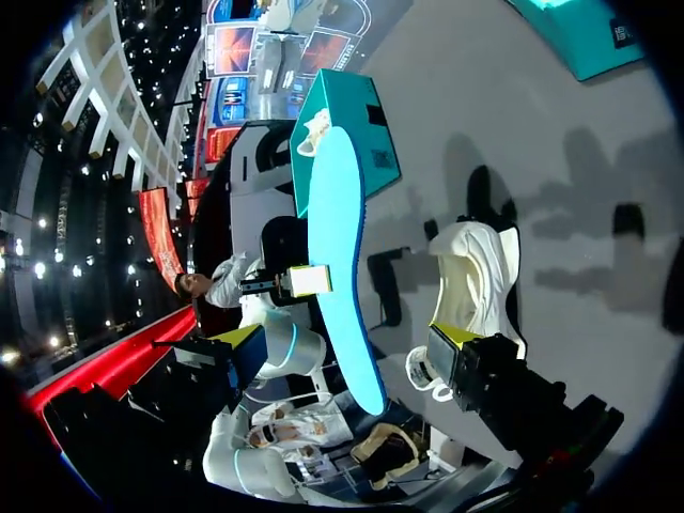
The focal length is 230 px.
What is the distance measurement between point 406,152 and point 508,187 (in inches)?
9.15

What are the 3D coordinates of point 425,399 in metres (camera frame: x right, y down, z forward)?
(0.195, 0.378, 0.440)

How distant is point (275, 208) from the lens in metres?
2.64

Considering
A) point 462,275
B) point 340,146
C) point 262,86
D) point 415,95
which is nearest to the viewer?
point 340,146

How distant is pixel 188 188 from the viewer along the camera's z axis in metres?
5.27

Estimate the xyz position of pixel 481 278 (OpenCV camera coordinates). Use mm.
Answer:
(148, 36, 216)

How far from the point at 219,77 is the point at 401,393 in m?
8.51

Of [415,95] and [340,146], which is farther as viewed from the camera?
[415,95]

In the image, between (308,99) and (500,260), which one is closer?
(500,260)

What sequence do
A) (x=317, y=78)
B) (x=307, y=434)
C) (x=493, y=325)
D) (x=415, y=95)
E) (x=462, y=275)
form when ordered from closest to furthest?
(x=493, y=325) → (x=462, y=275) → (x=415, y=95) → (x=317, y=78) → (x=307, y=434)

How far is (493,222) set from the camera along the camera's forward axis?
0.911ft

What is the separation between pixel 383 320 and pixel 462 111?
0.53m

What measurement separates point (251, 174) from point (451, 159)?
2.70m

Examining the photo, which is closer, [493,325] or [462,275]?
[493,325]

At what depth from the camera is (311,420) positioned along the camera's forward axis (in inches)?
44.29

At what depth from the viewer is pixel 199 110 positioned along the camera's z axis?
5287mm

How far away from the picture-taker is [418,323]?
459 millimetres

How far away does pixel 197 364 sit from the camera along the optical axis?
0.06 meters

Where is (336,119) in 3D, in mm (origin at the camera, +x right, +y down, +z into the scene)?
(-21, -254, 404)

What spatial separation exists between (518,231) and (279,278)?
0.31m

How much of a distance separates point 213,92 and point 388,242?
26.480 ft

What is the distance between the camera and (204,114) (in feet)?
17.70

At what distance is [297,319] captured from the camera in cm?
251.1
